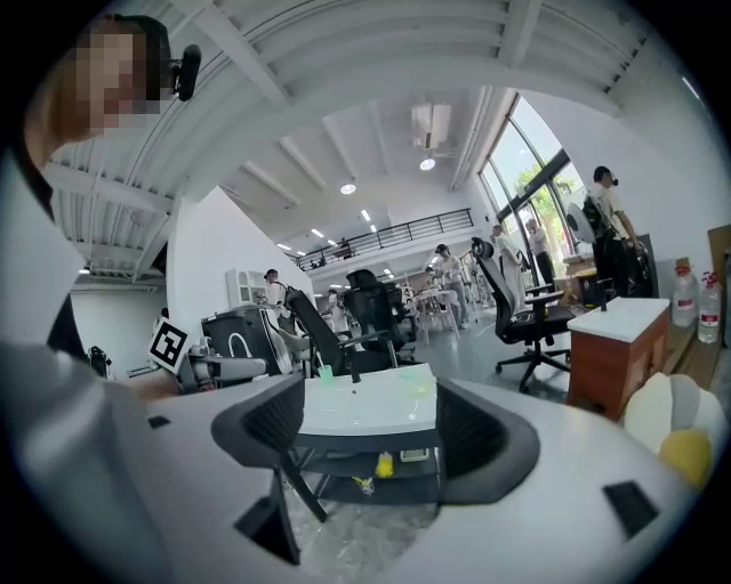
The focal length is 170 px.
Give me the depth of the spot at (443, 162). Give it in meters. About 5.33 m.
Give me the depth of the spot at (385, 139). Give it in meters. About 4.39 m.
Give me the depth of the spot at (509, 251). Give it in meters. About 2.84 m.
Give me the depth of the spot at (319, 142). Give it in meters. About 4.23 m.
